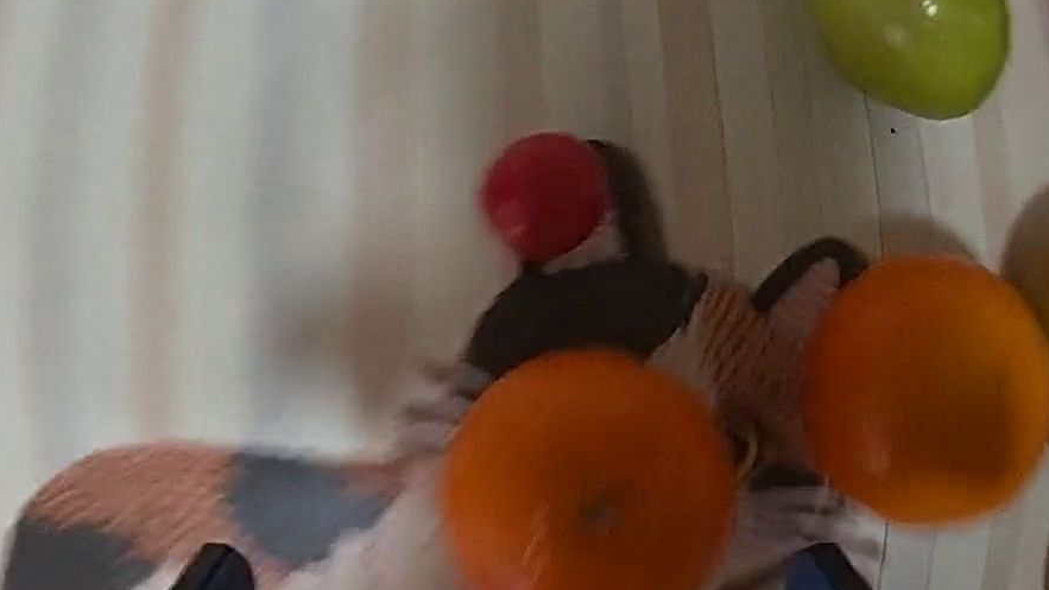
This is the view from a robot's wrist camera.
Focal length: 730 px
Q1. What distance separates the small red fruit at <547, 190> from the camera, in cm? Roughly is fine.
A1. 13 cm

